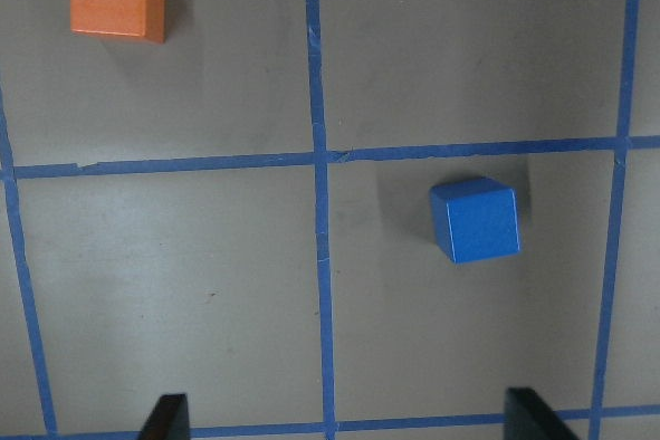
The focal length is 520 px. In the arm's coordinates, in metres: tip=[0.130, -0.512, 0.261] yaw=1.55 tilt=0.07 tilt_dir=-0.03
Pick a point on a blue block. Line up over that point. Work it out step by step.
Blue block: at (475, 214)
Going straight down, the gripper lands at: (321, 235)
Gap right in the image: about 0.109 m
Gap up in the image: about 0.023 m
Image right, in the arm's axes = (cos(yaw), sin(yaw)) = (cos(1.55), sin(1.55)) = (0.021, 1.000)
Image up, in the arm's axes = (-sin(yaw), cos(yaw)) = (-1.000, 0.021)
Move = gap right * image right + gap up * image up = 0.109 * (0.021, 1.000) + 0.023 * (-1.000, 0.021) = (-0.021, 0.109) m
New position = tip + move = (0.130, -0.512) + (-0.021, 0.109) = (0.109, -0.403) m
Distance to move = sqrt((-0.021)^2 + 0.109^2) = 0.111 m
Lined up before moving (within 0.02 m)? 0.111 >= 0.02, so no
